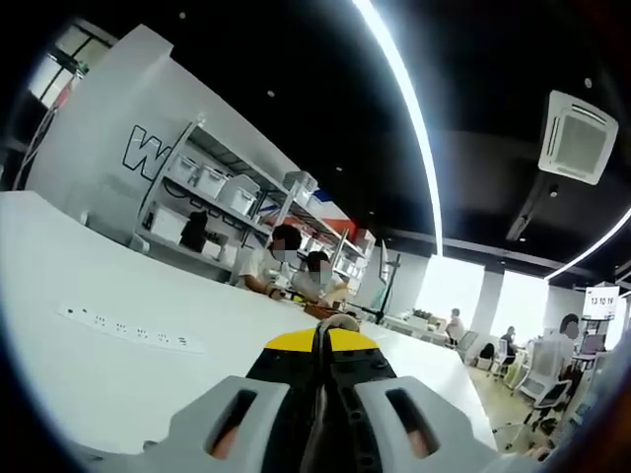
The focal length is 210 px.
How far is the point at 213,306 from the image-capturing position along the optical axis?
0.569 metres

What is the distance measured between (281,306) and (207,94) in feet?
8.858

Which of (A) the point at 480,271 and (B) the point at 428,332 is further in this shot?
(A) the point at 480,271

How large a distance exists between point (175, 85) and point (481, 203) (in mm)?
4804

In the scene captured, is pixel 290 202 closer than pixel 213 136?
No

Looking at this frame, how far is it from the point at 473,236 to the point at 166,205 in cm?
555.8

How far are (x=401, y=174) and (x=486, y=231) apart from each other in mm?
2395

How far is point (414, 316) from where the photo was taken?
9.906 ft

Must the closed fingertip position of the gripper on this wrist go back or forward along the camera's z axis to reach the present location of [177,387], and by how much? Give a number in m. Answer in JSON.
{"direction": "forward", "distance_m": 0.045}

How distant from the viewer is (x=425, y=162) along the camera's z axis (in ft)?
6.642

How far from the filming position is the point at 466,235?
3825mm

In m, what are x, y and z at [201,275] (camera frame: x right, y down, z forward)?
(-1.562, 0.525, 2.421)

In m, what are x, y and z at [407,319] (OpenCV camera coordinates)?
(1.450, 1.375, 3.004)

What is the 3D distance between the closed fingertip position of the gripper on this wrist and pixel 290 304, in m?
1.151

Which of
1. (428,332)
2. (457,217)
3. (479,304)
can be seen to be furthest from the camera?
(479,304)

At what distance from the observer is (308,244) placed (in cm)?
308.9

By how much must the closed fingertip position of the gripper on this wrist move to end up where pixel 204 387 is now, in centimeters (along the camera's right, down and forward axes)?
(-16.0, 16.6, 7.9)

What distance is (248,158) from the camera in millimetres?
2687

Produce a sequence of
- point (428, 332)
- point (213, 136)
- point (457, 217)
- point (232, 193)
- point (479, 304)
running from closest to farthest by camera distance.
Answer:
1. point (213, 136)
2. point (232, 193)
3. point (428, 332)
4. point (457, 217)
5. point (479, 304)

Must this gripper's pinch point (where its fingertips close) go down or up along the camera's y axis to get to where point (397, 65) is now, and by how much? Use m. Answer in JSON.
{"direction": "up", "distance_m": 1.316}

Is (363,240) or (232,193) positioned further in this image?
(363,240)

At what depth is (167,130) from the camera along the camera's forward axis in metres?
1.697

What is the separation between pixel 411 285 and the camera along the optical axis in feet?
17.148

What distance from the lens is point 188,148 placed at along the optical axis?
6.312ft

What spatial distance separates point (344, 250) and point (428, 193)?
2122 millimetres

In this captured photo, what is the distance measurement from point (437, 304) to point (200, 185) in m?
5.643

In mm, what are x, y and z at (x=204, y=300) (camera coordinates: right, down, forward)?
(-375, 210, 586)
